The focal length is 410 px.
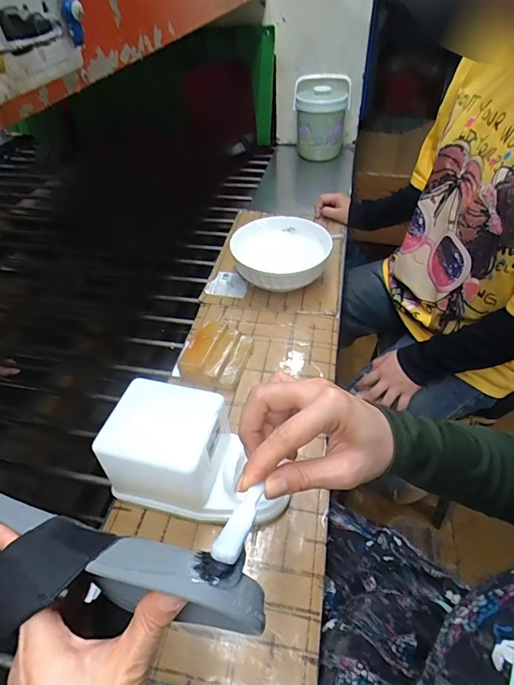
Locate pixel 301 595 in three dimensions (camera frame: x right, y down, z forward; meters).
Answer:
(0.043, 0.241, 0.394)

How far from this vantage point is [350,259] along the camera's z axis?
2111 millimetres

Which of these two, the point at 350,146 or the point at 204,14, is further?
the point at 350,146

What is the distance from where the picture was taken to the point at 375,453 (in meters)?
0.266

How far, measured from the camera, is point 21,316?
1.092 metres

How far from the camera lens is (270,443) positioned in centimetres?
25.5

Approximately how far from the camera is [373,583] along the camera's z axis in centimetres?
48.7

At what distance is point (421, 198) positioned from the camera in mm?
722

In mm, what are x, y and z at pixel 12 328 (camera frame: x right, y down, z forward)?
(-648, -38, 1094)

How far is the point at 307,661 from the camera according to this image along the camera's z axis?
357 mm

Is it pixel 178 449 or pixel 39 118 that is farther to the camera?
pixel 39 118

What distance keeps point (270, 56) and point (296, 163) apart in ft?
0.972

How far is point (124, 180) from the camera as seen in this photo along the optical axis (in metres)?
1.533

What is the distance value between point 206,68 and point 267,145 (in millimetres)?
292

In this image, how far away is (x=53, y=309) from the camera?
1.084 metres

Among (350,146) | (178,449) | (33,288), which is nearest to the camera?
(178,449)

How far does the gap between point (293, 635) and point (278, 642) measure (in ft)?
0.048

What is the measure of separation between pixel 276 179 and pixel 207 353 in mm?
946

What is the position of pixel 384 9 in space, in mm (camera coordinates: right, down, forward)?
(552, -1437, 1782)

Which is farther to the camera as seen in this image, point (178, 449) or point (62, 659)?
point (178, 449)

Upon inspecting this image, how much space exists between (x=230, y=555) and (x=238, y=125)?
1.337m

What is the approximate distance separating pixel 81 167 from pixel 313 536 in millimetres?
1465

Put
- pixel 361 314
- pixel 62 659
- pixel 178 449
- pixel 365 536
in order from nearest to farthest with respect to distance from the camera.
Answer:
pixel 62 659 < pixel 178 449 < pixel 365 536 < pixel 361 314
